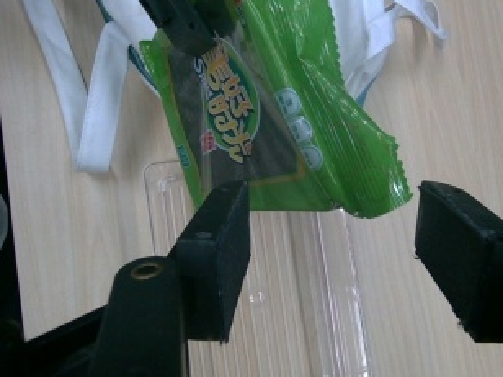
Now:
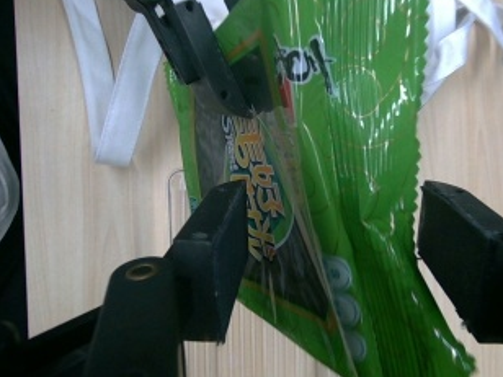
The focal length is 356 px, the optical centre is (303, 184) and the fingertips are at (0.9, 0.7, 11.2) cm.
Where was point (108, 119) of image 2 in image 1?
[85, 127]
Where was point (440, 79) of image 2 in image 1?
[373, 57]
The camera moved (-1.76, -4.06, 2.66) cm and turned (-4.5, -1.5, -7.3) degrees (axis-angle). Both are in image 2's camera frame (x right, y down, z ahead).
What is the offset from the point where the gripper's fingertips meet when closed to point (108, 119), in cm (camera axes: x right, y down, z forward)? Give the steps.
Same point in image 1: (85, 127)
Lens distortion: small
Without the rotation = (85, 127) rotated by (4.5, 1.5, 7.3) degrees = (104, 72)
Parallax in y = 72 - 119 = -47 px
Pixels from centre = 72 - 184 = -112 px
Depth = (focal length · move down - pixels from centre · move ahead) / parallax = (356 · (-4.06) - (-112) · 2.66) / (-47) = (-1445.36 - (-297.92)) / (-47) = -1147.44 / (-47) = 24.4 cm
Right of the camera = (x - centre x) · depth / focal length = (108 - 303) · 24.4 / 356 = -13.4 cm
Down from the camera = (y - centre y) · depth / focal length = (119 - 184) · 24.4 / 356 = -4.5 cm
From the fingertips = (right, down, depth) - fingertips = (-13.4, -4.5, 24.4) - (0.9, 0.7, 11.2) = (-14.3, -5.2, 13.2) cm
Between the fingers? no
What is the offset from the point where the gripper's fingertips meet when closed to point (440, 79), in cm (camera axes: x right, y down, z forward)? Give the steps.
Same point in image 1: (373, 57)
Lens distortion: small
Without the rotation = (373, 57) rotated by (4.5, 1.5, 7.3) degrees = (403, 35)
Parallax in y = 35 - 79 = -44 px
Pixels from centre = 35 - 184 = -149 px
Depth = (focal length · move down - pixels from centre · move ahead) / parallax = (356 · (-4.06) - (-149) · 2.66) / (-44) = (-1445.36 - (-396.34)) / (-44) = -1049.02 / (-44) = 23.8 cm
Right of the camera = (x - centre x) · depth / focal length = (440 - 303) · 23.8 / 356 = 9.2 cm
Down from the camera = (y - centre y) · depth / focal length = (79 - 184) · 23.8 / 356 = -7.0 cm
From the fingertips = (right, down, depth) - fingertips = (9.2, -7.0, 23.8) - (0.9, 0.7, 11.2) = (8.3, -7.7, 12.6) cm
Between the fingers? no
